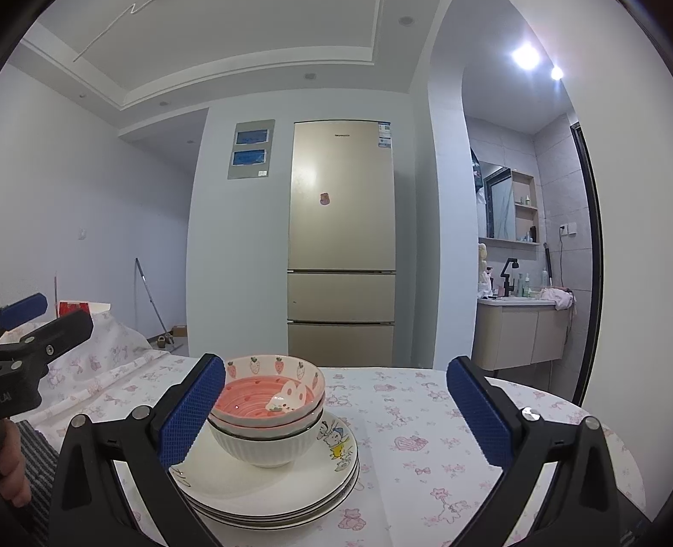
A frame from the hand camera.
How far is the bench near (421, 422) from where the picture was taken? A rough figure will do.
0.4m
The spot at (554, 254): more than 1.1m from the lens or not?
Yep
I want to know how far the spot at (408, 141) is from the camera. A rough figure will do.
1.8m
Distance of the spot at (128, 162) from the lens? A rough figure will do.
2.1m
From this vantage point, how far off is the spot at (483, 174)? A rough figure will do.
1.7m
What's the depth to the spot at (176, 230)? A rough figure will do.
3.2m
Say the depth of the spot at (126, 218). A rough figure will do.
2.2m
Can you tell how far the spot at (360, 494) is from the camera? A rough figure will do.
0.2m
